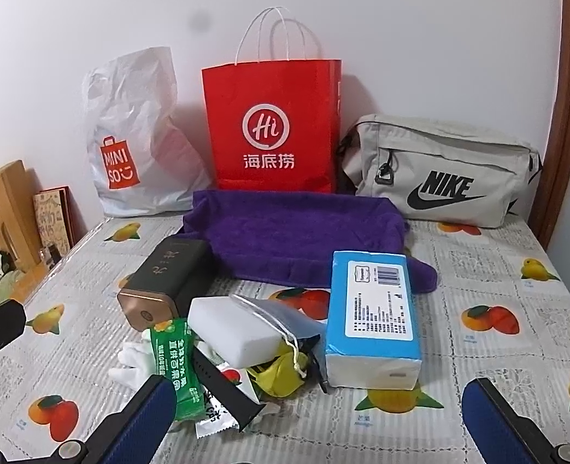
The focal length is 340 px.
Input: Need depth of the point at <329, 70> from the camera. Answer in mm. A rough figure will do. Number only.
Output: 510
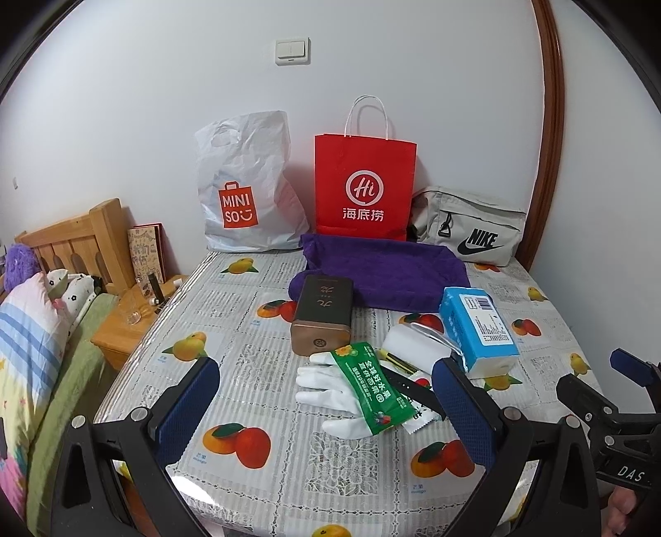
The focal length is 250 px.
Input: Need depth of the point at <529, 231> from the camera. Answer in mm. A rough figure will do. Number only.
Output: 654
